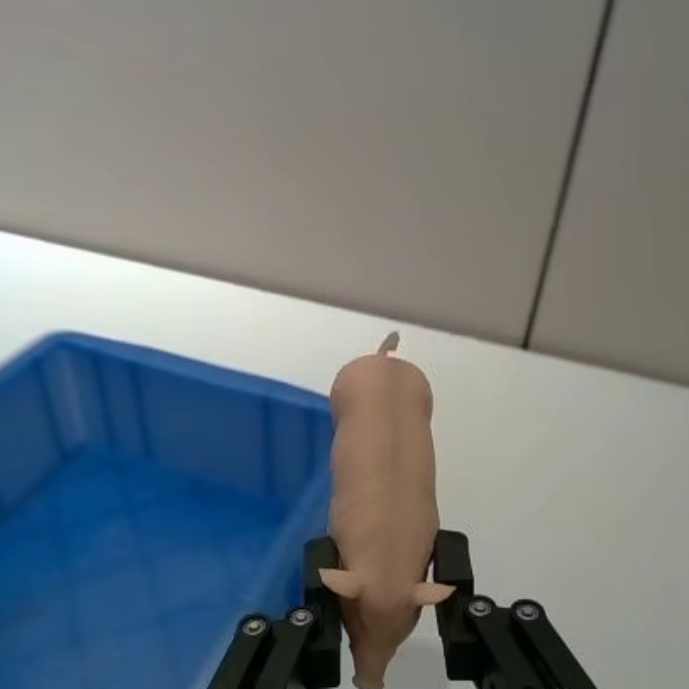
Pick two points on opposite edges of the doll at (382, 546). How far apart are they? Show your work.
Physical size ≈ 7.7 cm
Endpoints: (364, 355), (393, 655)
Size in pixels = √((393 − 364)² + (655 − 355)²) = 301 px
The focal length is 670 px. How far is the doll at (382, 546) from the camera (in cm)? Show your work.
Distance = focal length × physical size / size in pixels = 670 × 7.7 / 301 = 17.1 cm
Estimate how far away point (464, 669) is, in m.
0.148
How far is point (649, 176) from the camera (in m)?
0.428
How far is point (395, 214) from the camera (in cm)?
49.3
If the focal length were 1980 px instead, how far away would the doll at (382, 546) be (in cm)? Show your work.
Distance = focal length × physical size / size in pixels = 1980 × 7.7 / 301 = 50.7 cm
